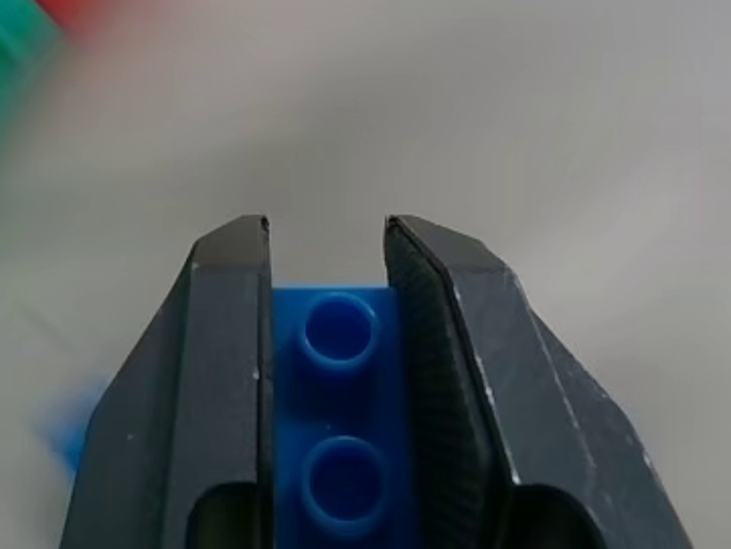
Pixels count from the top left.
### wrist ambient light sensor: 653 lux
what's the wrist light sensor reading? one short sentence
The wrist light sensor reads 653 lux.

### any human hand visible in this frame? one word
No

### From this vantage point, how far off is the spot at pixel (460, 361)?
0.070 metres

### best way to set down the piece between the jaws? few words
Lower it gently, then open jaws slowly.

### How far is the small blue block at (341, 418) from where the picture was taken?
0.082 metres

### From the viewpoint of this shot, is the spot at pixel (318, 331) under 0.049 metres away? Answer yes or no.
No

### Please report the distance between the lens and the spot at pixel (638, 505).
0.063 metres

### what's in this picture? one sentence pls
A dark two-jaw gripper holds a blue studded plastic brick over a pale surface, with blurry red, green and blue shapes off to the left.

